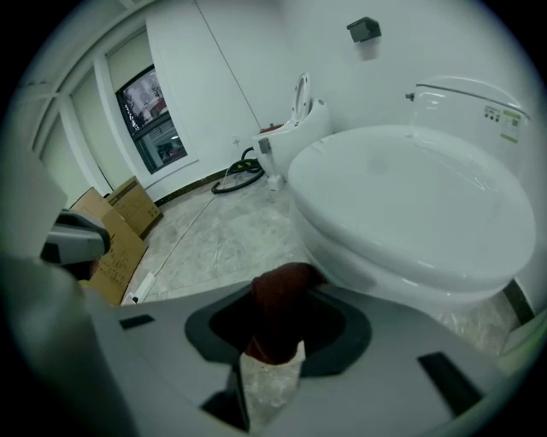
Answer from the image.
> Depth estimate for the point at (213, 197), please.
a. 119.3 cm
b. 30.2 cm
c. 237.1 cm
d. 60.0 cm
a
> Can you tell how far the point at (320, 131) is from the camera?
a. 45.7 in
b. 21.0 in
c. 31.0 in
c
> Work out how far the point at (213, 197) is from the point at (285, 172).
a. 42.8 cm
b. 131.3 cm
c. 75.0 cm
c
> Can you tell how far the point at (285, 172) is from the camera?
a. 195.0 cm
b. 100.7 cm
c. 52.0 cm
b
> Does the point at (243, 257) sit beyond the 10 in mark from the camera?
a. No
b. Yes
b
